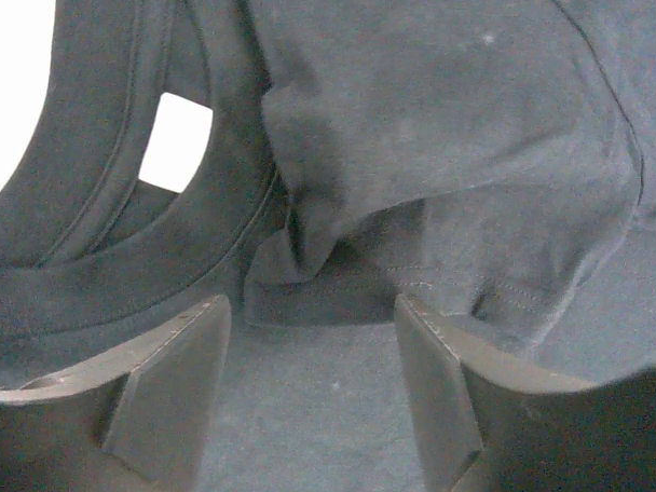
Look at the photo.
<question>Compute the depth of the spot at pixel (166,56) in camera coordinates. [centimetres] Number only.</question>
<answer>13.9</answer>
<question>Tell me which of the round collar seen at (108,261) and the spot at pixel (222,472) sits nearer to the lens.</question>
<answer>round collar seen at (108,261)</answer>
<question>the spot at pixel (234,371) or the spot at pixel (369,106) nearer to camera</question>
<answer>spot at pixel (369,106)</answer>
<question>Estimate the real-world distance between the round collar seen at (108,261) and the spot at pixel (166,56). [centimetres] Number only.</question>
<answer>7.4</answer>
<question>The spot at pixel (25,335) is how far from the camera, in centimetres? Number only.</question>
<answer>14.8</answer>
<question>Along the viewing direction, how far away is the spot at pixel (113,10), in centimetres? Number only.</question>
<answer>13.2</answer>
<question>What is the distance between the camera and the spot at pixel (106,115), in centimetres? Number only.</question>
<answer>13.9</answer>
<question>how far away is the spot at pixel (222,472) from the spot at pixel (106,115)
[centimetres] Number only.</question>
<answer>15.2</answer>
